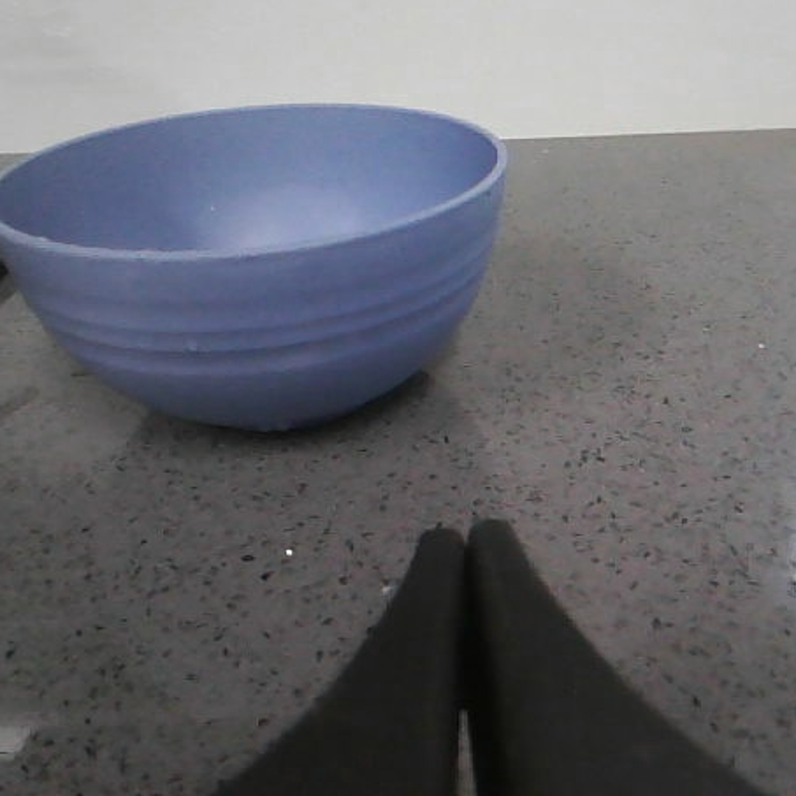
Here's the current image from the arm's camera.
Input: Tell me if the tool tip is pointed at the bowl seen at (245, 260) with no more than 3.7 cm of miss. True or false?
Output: False
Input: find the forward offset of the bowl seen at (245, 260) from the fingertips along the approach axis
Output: About 9.0 cm
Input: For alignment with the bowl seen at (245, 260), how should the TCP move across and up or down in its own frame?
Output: 5.0 cm left and 2.3 cm up
